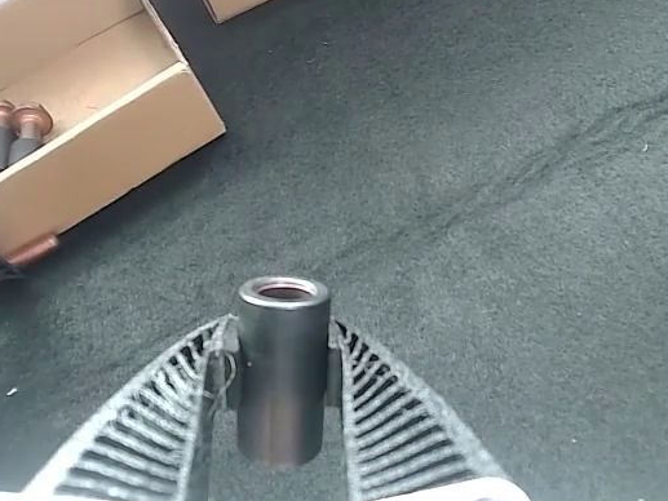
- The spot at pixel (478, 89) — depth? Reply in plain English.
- Estimated at 25.7 centimeters.
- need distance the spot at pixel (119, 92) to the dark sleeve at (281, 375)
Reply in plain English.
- Straight line: 25.4 centimeters.
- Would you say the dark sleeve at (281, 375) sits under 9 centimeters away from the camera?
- No
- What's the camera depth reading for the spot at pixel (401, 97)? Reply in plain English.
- Roughly 26.7 centimeters.
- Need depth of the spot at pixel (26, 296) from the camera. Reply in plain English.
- About 26.7 centimeters.
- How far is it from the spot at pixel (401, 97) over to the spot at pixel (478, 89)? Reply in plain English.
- Roughly 3.4 centimeters.
